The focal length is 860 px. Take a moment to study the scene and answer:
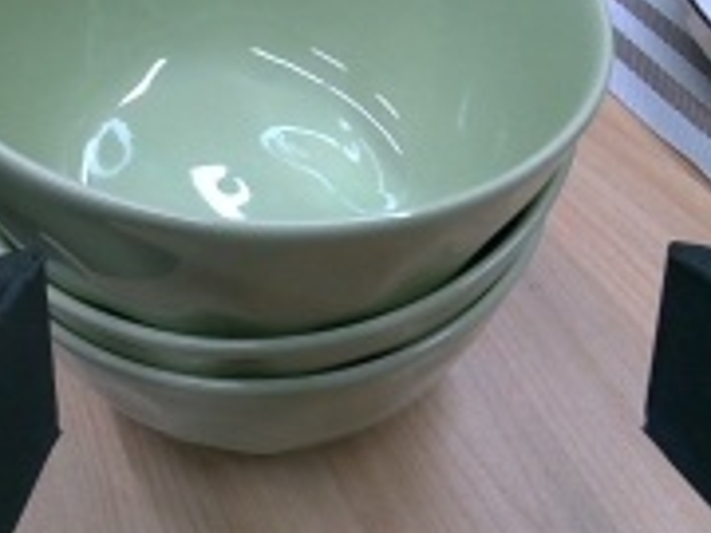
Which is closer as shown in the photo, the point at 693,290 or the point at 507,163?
the point at 693,290

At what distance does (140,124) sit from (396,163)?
0.063 meters

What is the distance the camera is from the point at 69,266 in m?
0.124

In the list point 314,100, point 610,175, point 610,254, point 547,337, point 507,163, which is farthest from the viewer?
point 610,175

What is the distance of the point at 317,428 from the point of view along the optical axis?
0.547 feet

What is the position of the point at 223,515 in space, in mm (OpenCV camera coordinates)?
(-30, 57, 196)

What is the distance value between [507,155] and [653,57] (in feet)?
0.532

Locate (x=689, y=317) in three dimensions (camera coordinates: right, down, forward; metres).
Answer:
(0.035, 0.005, 0.094)

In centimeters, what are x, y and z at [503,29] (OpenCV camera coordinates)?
(3.1, -5.1, 18.5)

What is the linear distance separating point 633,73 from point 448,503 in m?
0.182

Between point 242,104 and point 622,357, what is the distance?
0.389 feet

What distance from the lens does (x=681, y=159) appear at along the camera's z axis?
0.931ft

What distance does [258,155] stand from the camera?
8.19 inches

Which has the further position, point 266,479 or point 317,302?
point 266,479

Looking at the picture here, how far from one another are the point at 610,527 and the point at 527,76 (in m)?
0.104

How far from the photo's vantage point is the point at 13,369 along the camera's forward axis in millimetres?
81

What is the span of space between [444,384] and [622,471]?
0.046m

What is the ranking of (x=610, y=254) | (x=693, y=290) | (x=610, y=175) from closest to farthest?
(x=693, y=290), (x=610, y=254), (x=610, y=175)

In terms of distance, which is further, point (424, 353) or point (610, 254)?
point (610, 254)

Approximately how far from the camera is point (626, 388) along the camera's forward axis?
0.743 ft

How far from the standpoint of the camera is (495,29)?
0.187m

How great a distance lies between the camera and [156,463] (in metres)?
0.202

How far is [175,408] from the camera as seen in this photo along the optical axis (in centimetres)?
15.6
